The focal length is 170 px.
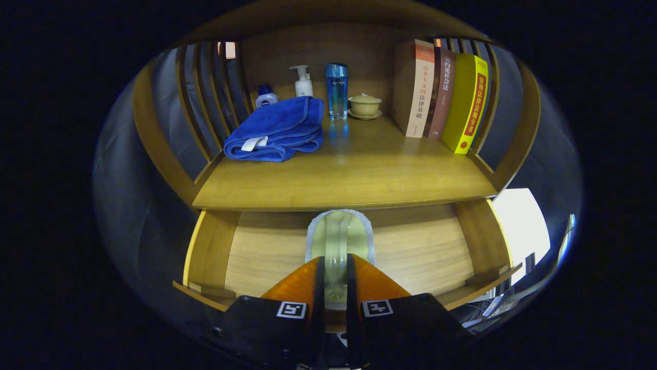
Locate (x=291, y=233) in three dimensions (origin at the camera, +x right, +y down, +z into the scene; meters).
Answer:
(-0.081, 0.091, 0.310)

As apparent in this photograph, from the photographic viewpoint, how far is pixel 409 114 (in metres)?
0.281

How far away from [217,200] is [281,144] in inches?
5.65

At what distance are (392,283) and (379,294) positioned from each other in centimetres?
1.6

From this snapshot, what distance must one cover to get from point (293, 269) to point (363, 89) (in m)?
0.508

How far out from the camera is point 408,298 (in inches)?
2.51

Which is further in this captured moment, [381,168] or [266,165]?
[266,165]

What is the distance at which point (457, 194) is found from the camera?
0.198 meters

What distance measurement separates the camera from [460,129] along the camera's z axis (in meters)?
0.235

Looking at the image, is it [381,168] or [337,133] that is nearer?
[381,168]

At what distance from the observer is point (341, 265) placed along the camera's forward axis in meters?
0.130

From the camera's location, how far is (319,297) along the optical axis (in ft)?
0.260

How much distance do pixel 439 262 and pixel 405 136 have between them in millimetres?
300

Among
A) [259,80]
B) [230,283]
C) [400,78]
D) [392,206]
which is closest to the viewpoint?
[392,206]

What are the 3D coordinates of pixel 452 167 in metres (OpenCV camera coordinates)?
(0.215, -0.049, 0.242)

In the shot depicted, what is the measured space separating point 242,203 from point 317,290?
6.95 inches

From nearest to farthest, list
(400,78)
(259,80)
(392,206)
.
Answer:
(392,206), (400,78), (259,80)

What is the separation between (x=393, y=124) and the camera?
1.205ft

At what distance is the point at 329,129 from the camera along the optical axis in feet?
1.159

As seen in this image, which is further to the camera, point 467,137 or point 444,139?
point 444,139

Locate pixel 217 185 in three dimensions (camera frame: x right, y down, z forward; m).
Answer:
(-0.197, -0.013, 0.239)

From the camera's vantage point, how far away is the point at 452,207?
0.317 meters

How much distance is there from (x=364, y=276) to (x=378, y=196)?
0.411 feet
